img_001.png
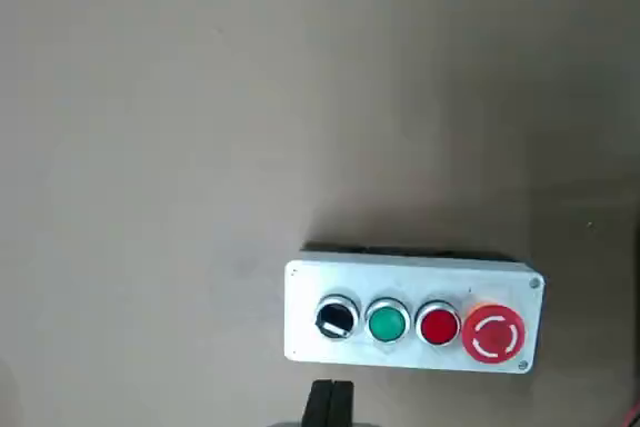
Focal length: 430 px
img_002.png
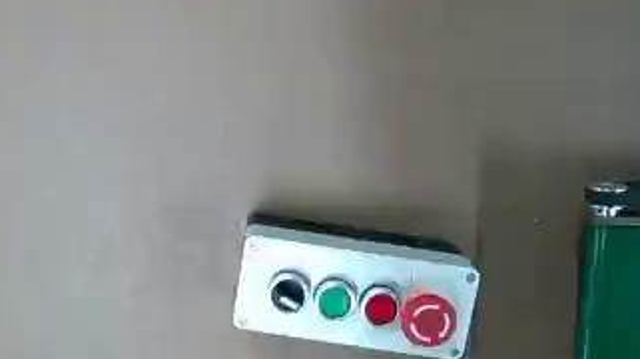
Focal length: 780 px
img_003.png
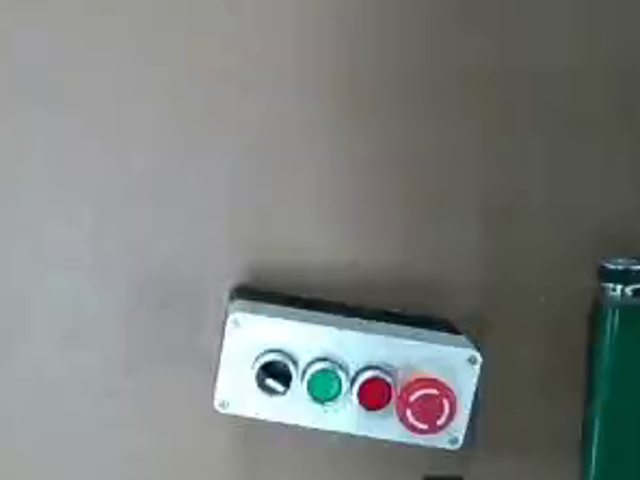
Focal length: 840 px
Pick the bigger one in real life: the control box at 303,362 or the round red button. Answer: the control box
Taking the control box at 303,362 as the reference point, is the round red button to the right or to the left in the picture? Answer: right
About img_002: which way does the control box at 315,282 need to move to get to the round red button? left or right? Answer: right
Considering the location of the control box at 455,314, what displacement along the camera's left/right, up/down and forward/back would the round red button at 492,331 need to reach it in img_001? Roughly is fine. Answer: left: 0.02 meters / up: 0.01 meters / forward: 0.01 meters
